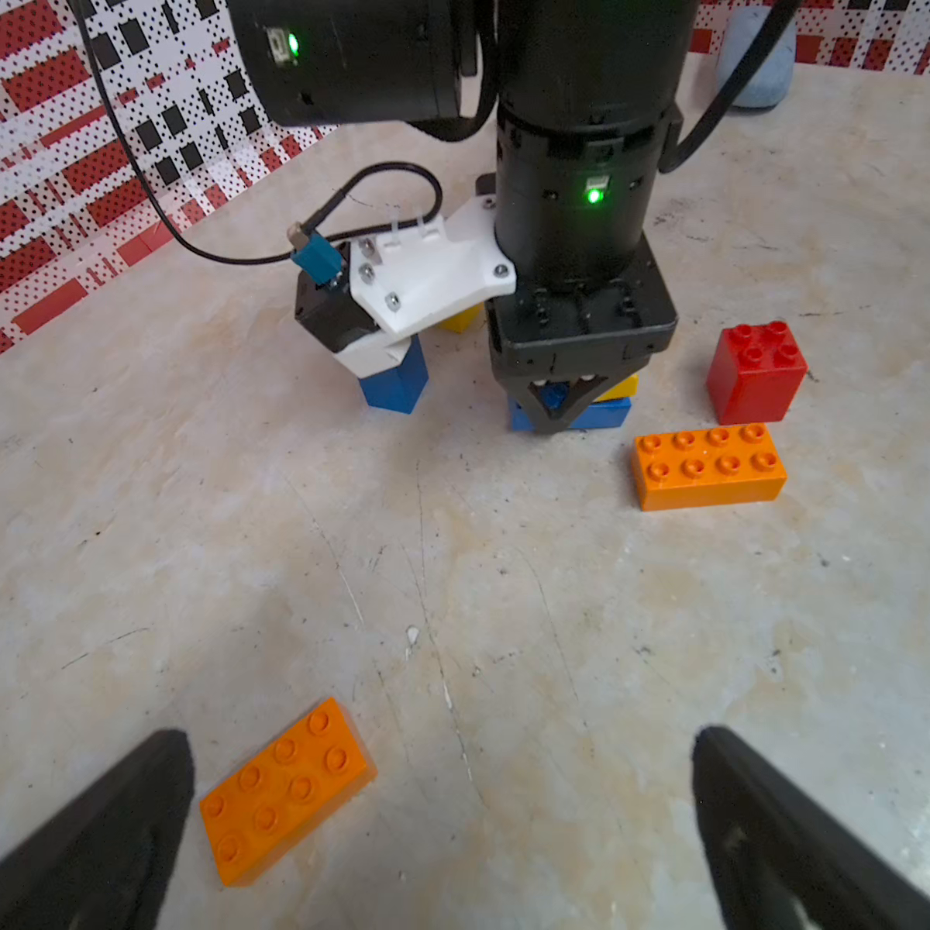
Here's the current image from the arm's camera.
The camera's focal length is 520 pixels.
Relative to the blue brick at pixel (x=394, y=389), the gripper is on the right.
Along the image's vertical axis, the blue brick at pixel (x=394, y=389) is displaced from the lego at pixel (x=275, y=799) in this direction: up.
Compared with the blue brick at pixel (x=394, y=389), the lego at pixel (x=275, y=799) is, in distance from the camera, closer.
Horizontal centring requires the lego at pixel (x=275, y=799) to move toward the right.
